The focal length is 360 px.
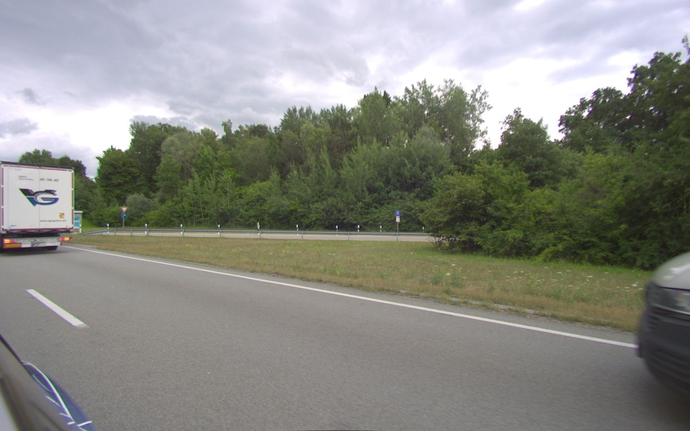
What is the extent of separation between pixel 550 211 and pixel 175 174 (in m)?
68.0

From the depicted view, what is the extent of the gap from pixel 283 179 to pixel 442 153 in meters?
30.5

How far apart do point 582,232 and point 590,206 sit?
11.4 feet

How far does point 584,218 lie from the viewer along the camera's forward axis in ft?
50.7

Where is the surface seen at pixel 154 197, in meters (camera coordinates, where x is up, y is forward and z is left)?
(3.39, 73.83, 38.08)

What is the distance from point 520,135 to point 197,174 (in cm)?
5476

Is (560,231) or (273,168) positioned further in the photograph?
(273,168)

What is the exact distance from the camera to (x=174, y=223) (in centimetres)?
6229

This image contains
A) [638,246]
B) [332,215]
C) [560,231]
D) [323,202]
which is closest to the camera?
[638,246]

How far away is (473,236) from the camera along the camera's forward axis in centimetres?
2050

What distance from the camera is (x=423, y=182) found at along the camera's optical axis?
145 ft

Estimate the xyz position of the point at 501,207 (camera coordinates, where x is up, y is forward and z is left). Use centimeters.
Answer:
(35, 1958, -883)

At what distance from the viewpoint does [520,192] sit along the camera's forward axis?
60.0ft

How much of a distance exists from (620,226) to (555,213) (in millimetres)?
2685

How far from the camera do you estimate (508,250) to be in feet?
56.7

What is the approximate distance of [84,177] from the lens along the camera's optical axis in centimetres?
1549

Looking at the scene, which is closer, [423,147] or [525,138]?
[525,138]

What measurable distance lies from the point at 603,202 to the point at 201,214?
57.3 m

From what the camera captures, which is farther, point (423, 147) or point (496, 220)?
point (423, 147)

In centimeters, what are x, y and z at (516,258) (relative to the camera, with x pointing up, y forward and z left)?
(-204, 1695, -835)

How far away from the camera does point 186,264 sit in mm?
12630

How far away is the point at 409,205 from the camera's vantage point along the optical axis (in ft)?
135

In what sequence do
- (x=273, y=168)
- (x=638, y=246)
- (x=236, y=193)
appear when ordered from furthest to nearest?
1. (x=273, y=168)
2. (x=236, y=193)
3. (x=638, y=246)
